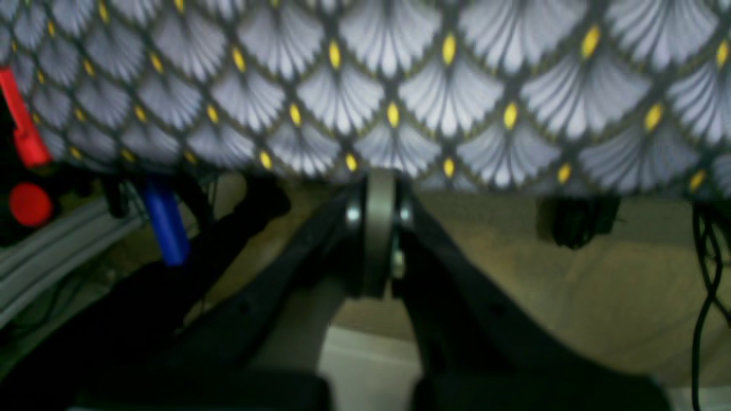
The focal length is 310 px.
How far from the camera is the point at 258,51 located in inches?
4.54

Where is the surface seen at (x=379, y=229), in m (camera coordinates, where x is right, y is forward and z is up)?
(0.002, 0.096, -0.006)

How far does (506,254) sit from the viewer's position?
1.040 m

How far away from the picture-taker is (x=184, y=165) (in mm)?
152

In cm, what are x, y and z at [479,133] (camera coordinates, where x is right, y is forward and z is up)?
(3.8, 10.8, 2.6)

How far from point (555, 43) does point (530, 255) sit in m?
1.057

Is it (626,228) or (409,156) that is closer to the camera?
(409,156)

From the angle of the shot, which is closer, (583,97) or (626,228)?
(583,97)

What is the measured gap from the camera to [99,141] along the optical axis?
0.513 ft

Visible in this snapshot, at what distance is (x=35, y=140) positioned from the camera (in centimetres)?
16.8

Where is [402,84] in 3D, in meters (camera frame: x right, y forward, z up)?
(0.011, 0.108, 0.043)

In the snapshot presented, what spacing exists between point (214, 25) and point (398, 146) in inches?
3.22

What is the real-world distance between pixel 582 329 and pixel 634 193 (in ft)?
4.097

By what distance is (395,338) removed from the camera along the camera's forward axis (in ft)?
4.278

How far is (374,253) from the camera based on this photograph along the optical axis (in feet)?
0.324

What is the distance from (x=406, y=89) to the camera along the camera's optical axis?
10.8cm

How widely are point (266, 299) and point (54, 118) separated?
0.181 metres

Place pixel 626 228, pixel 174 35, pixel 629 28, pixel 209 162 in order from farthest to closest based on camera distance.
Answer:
1. pixel 626 228
2. pixel 209 162
3. pixel 174 35
4. pixel 629 28

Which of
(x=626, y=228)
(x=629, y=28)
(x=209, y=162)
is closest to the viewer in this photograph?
(x=629, y=28)

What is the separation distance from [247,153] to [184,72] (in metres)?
0.040

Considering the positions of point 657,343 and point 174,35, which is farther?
point 657,343

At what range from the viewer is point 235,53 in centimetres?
11.8

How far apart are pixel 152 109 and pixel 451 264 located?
0.147 m
